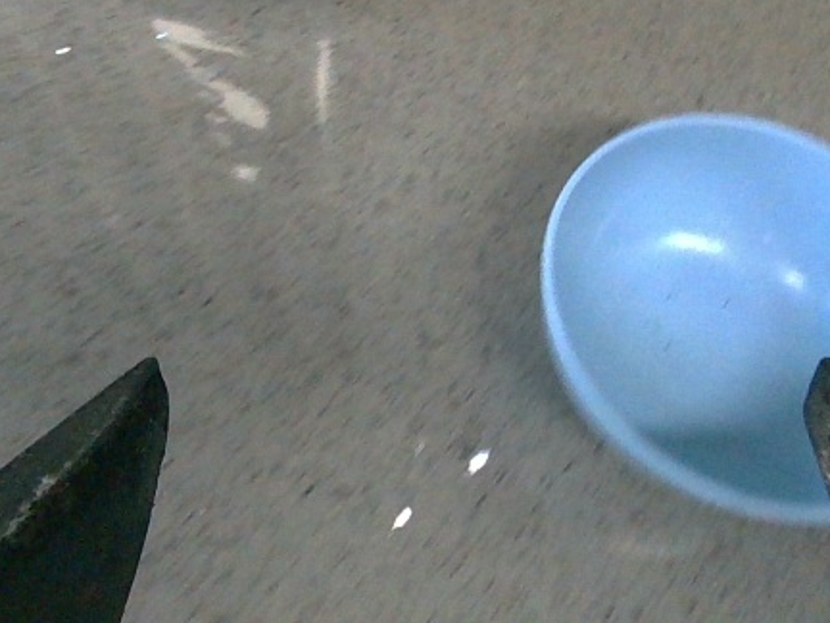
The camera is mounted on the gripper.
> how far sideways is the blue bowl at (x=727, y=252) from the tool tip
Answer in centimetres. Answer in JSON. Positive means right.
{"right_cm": 11.4}
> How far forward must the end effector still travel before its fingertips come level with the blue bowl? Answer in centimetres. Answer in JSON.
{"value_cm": 17.2}
